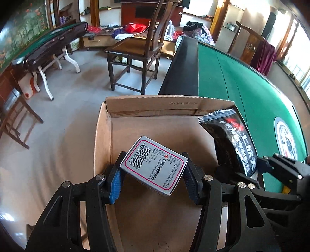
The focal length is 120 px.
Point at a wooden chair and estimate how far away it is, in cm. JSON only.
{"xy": [139, 48], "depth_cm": 84.9}
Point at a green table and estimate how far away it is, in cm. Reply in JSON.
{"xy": [232, 77], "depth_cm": 29.7}
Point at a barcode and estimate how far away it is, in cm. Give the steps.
Position in the image: (140, 157)
Opposite edges: (133, 166), (147, 146)
Apparent size = sqrt((147 - 133)^2 + (166 - 146)^2) = 24 px
True size ≈ 2.0 cm
Depth = focal length * true size / apparent size = 120 * 2.0 / 24 = 10.0 cm
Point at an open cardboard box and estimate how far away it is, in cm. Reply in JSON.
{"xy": [153, 108], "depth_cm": 14.8}
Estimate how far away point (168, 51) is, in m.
1.552
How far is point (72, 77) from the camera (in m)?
1.311
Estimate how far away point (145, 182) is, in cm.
8.1
